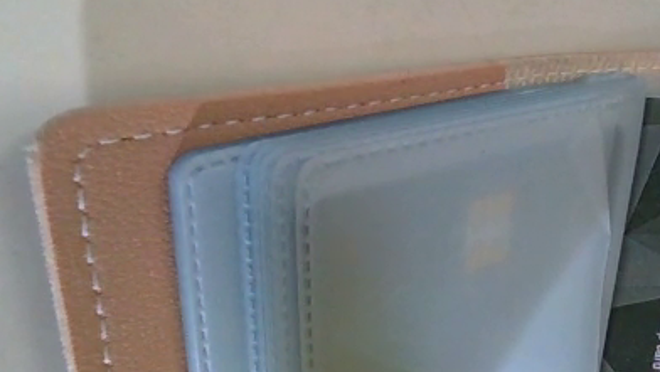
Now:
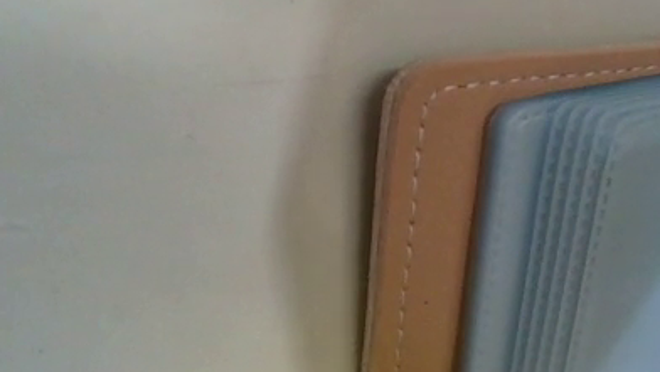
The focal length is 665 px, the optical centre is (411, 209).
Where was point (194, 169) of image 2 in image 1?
out of view
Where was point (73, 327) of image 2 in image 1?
out of view
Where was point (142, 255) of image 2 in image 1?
out of view
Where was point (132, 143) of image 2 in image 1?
out of view
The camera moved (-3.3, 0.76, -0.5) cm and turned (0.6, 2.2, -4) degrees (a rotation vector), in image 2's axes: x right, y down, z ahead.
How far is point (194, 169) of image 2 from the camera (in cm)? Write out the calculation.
Match in image 1: out of view, so can't triangulate
Estimated depth ≈ 6.1 cm
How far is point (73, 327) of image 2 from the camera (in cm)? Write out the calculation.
Match in image 1: out of view, so can't triangulate
Estimated depth ≈ 6.0 cm
